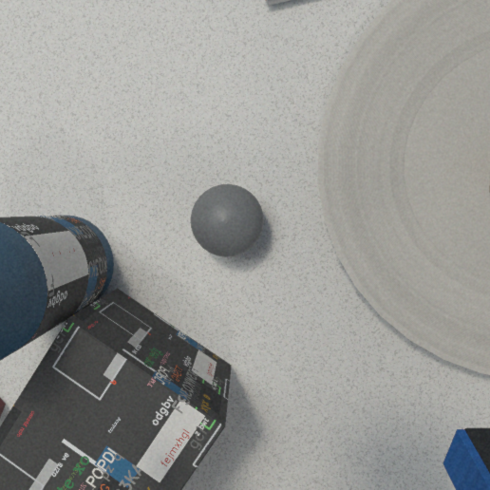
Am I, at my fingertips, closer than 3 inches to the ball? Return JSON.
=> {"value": false}
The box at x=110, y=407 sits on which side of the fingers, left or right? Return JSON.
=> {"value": "left"}
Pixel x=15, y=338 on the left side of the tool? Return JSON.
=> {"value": true}
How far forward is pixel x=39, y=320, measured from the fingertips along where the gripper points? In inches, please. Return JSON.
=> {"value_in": 3.8}
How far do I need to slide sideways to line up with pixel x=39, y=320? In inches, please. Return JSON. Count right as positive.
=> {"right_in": -2.5}
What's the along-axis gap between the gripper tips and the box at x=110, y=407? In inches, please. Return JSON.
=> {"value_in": 3.5}
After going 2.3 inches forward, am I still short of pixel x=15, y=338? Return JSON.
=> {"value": true}
